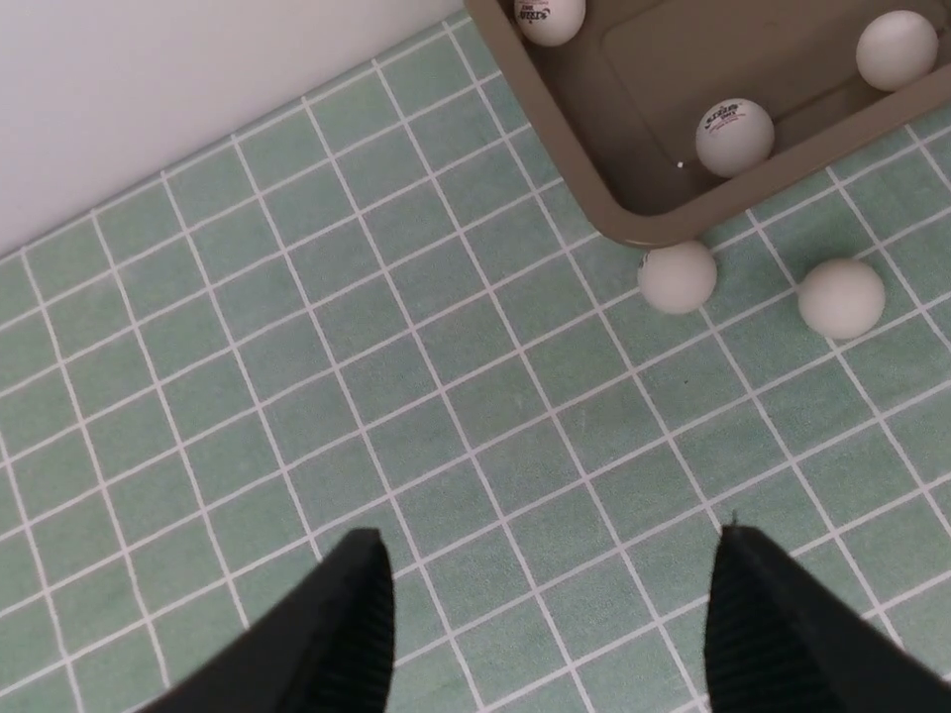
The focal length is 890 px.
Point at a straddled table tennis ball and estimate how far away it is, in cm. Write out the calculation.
Location: (839, 290)
Edges: (842, 258), (842, 339)
Size in the image = 339 − 258 = 81 px
Physical size ≈ 3.9 cm
Depth = focal length × physical size ÷ size in the image = 890 × 3.9 ÷ 81 = 42.9 cm
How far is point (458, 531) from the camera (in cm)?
46.2
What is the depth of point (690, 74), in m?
0.506
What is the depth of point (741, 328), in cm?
46.8
